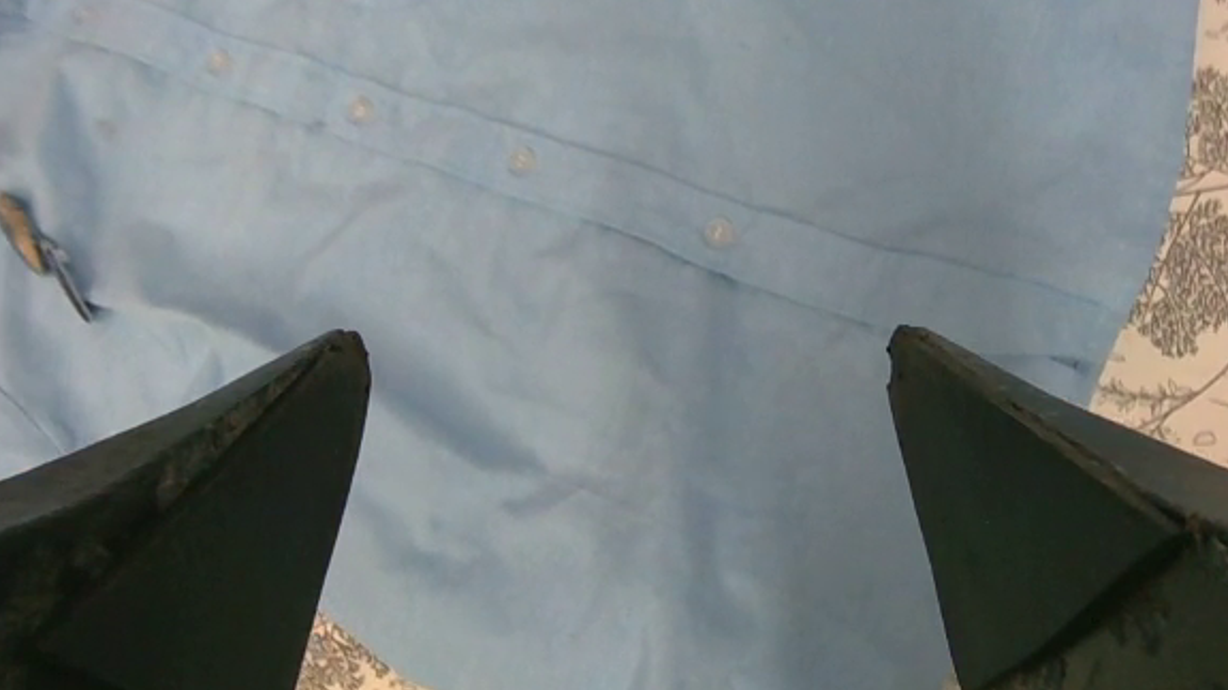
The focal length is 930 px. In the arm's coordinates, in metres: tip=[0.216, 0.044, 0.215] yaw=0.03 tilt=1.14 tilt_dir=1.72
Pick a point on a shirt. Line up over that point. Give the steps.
Shirt: at (599, 52)
Where the gripper would land: (775, 414)
Error right in the image ≈ -0.068 m
Error up in the image ≈ 0.154 m
Image right, in the arm's axes = (cos(yaw), sin(yaw)) = (cos(0.03), sin(0.03)) = (1.000, 0.030)
Image up, in the arm's axes = (-sin(yaw), cos(yaw)) = (-0.030, 1.000)
Move = error right × image right + error up × image up = -0.068 × (1.000, 0.030) + 0.154 × (-0.030, 1.000) = (-0.073, 0.152) m
Goal = tip + move = (0.216, 0.044) + (-0.073, 0.152) = (0.143, 0.196) m
Length of the move = √((-0.073)² + 0.152²) = 0.169 m
Lined up before the move (within 0.02 m)? 0.169 ≥ 0.02, so no
